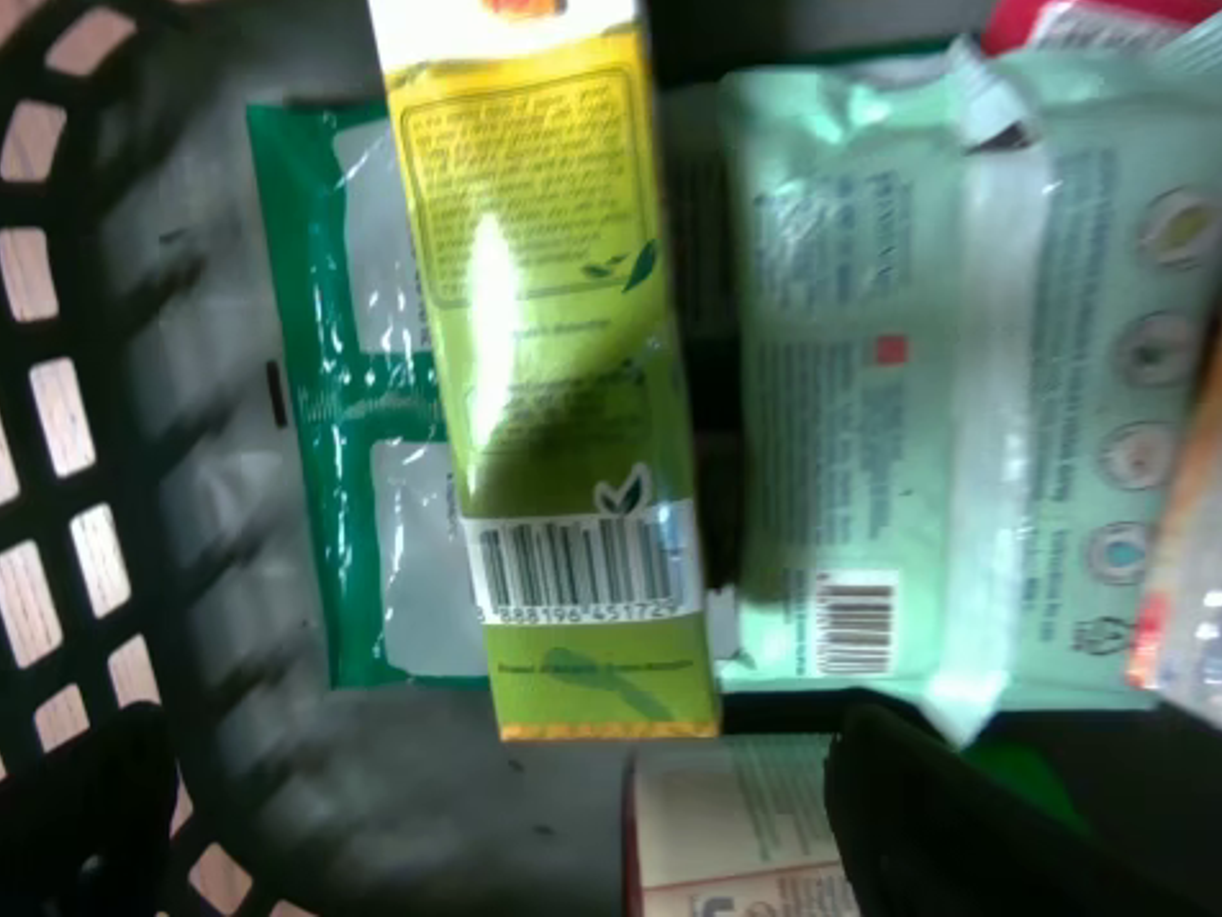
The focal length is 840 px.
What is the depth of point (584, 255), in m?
0.119
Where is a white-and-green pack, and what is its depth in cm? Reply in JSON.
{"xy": [987, 199], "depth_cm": 13.4}
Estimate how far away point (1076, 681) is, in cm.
16.4
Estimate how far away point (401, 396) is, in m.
0.189
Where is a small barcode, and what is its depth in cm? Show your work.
Pixel: (856, 597)
Opposite edges: (815, 624), (892, 624)
Span in the image = 892 - 815 = 77 px
Actual span ≈ 1.5 cm
Depth = focal length * actual span / span in the image = 840 * 1.5 / 77 = 16.4 cm
